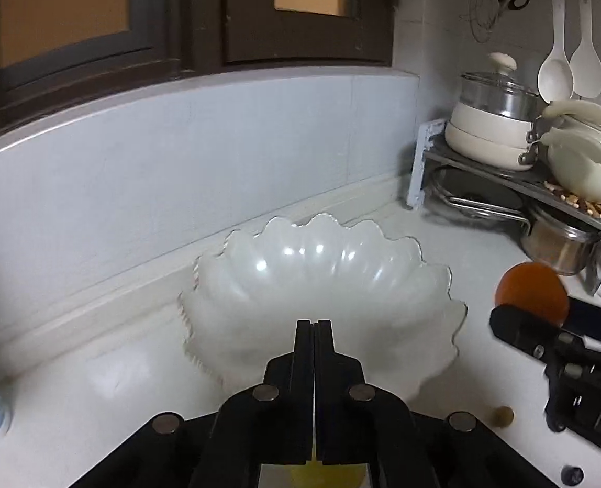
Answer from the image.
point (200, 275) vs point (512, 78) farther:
Point (512, 78).
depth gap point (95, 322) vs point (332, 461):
267 mm.
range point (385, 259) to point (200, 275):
223 mm.
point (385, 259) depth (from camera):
395 mm.
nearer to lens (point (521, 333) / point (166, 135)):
Point (521, 333).
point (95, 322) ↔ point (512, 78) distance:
702 mm.
